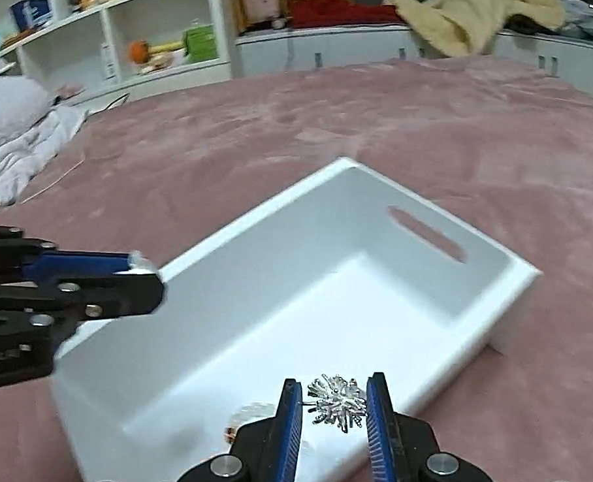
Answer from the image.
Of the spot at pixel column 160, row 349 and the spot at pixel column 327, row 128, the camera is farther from the spot at pixel column 327, row 128.
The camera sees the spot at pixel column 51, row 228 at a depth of 51.8cm.
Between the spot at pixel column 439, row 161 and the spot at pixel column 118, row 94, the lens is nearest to the spot at pixel column 439, row 161.
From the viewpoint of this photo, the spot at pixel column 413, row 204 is 28.9cm away.
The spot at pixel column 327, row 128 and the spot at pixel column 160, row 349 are 52.2cm apart.
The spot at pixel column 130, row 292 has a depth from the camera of 15.8cm.
